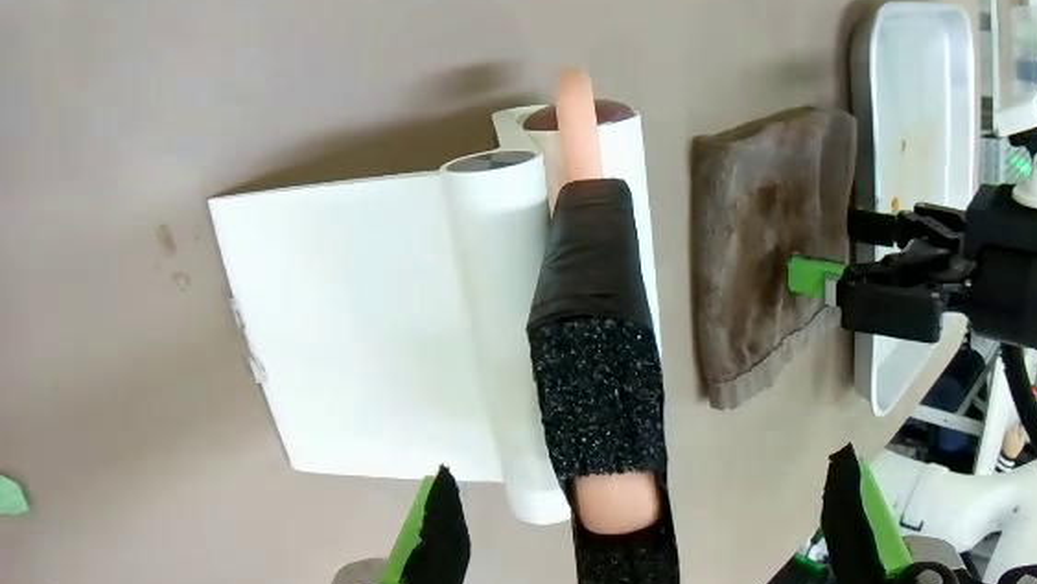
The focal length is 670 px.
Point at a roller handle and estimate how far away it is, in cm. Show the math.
Position in the image: (601, 365)
Endpoints: (531, 365), (656, 345)
Size in the image = √((656 - 531)² + (365 - 345)²) = 127 px
Actual size ≈ 2.1 cm
Depth = focal length × actual size / size in the image = 670 × 2.1 / 127 = 11.1 cm
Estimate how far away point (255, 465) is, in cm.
21.4
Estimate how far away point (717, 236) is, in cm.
36.1
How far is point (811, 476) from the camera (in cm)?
54.5
